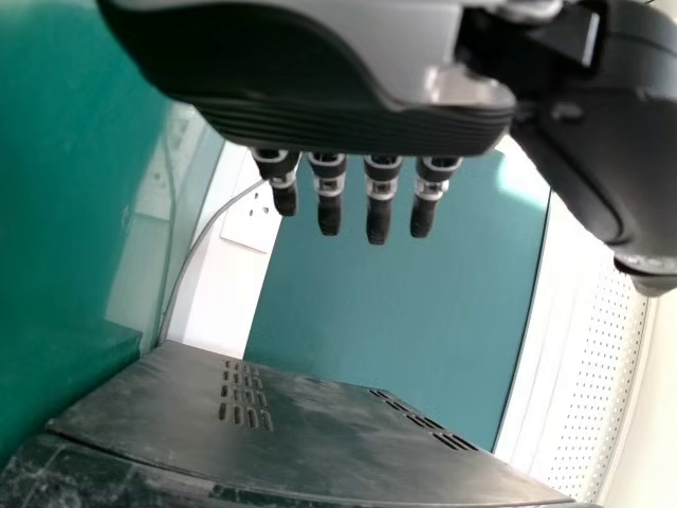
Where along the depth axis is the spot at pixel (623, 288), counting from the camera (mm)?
about 789 millimetres
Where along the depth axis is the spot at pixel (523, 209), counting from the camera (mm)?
about 713 millimetres
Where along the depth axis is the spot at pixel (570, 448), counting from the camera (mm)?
about 698 millimetres
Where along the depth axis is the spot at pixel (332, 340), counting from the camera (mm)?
about 581 millimetres
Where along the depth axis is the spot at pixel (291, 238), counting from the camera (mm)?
about 575 millimetres
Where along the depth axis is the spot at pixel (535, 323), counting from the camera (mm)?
about 691 millimetres
